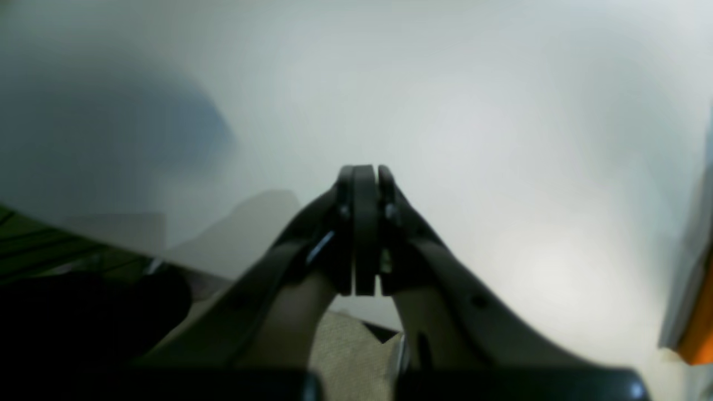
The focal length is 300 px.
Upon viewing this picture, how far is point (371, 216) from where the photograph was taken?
0.095 metres

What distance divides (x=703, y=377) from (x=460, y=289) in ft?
0.919

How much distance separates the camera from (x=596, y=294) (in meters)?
0.199

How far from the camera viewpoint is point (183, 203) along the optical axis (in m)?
0.178

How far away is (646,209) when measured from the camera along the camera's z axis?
0.198 meters

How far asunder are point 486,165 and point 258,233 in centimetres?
14.7

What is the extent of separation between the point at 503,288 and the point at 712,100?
190mm

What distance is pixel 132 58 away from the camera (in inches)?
6.72

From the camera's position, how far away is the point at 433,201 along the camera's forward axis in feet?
0.621

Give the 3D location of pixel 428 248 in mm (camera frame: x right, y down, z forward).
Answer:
(17, 12, 80)

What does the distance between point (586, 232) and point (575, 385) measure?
19.9 cm

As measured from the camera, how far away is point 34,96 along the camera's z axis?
0.166 metres

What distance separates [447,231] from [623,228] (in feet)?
0.391

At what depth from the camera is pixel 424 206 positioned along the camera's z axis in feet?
0.621

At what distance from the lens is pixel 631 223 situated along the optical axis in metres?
0.198

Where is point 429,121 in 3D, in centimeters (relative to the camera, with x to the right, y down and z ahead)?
(4.1, -5.1, 18.7)

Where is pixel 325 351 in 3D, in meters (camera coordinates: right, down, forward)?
(-0.120, 0.473, 0.965)

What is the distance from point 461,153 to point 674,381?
0.222m
